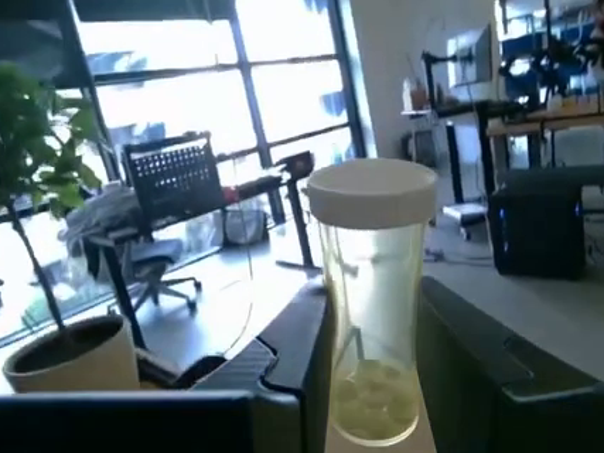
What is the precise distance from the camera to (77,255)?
263.8 cm

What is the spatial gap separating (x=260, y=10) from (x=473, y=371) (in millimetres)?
5041

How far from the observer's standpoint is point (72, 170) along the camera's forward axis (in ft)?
1.739

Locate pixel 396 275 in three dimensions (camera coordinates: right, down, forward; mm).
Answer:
(18, 9, 86)

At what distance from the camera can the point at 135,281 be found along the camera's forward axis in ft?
10.416

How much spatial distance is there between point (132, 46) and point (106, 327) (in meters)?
3.859

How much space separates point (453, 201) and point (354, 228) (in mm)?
4068

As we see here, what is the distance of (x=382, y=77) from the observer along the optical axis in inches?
192.06

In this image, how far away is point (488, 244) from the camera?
10.633 ft

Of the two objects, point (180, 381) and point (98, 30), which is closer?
point (180, 381)

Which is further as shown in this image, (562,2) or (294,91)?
(294,91)

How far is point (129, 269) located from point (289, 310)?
320.8cm

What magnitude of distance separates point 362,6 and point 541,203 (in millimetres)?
3283

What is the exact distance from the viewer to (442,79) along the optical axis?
3.412 meters

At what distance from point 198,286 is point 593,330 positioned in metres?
2.685

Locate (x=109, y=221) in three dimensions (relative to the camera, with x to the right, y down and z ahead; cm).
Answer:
(-97.2, -2.6, 238.9)

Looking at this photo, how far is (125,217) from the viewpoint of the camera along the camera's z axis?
2356mm

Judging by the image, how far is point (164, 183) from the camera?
7.715 ft

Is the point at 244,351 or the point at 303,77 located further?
the point at 303,77

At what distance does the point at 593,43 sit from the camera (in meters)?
2.862

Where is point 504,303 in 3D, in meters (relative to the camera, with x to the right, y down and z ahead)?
(1.087, 0.413, 2.394)

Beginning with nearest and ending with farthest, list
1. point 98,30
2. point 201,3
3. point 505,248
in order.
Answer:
1. point 505,248
2. point 98,30
3. point 201,3

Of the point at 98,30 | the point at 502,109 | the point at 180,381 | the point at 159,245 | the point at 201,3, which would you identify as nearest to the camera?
the point at 180,381
